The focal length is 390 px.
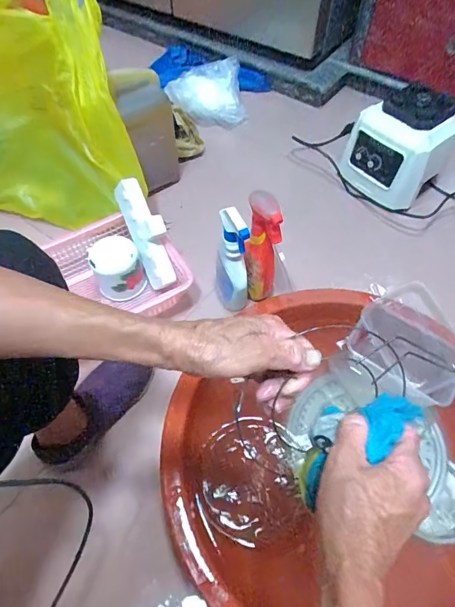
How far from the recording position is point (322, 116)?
1.328m

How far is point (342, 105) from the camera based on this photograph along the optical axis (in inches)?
52.33

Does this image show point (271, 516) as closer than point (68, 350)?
No

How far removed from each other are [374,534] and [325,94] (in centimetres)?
139.8

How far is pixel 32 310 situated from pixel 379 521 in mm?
264

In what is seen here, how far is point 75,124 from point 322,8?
0.853 m

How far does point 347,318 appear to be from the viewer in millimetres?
682

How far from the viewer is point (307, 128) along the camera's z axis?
1.322 metres

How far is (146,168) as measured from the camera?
3.503 feet

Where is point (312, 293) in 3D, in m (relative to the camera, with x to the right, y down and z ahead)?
(0.151, -0.017, 0.686)

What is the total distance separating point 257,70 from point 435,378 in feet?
3.628

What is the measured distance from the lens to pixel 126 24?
3.882 feet

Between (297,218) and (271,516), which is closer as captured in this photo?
(271,516)

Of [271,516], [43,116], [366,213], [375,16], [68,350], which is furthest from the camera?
[375,16]

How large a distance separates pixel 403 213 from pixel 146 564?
0.948m

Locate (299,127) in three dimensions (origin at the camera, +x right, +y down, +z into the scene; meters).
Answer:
(0.245, -0.598, 1.317)

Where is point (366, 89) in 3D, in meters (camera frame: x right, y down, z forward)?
(0.466, -0.720, 1.305)

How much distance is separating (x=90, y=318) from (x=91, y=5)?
81.8cm

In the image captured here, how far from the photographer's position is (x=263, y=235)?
2.279 ft

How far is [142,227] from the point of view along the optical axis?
0.791m

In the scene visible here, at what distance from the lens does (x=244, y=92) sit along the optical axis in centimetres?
129.3

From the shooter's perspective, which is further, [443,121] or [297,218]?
[297,218]

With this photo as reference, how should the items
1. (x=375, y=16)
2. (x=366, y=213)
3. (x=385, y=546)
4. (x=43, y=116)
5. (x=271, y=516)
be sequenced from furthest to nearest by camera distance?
1. (x=375, y=16)
2. (x=366, y=213)
3. (x=43, y=116)
4. (x=271, y=516)
5. (x=385, y=546)
